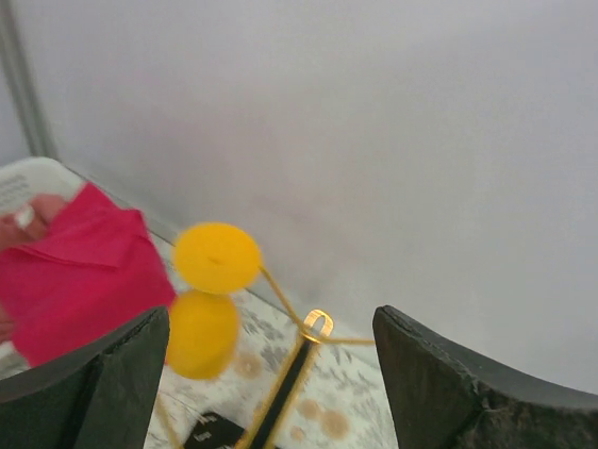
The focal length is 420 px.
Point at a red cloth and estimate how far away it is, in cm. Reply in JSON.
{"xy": [70, 286], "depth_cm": 49.4}
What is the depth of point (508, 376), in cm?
8.3
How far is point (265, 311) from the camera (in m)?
0.666
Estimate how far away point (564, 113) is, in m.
0.335
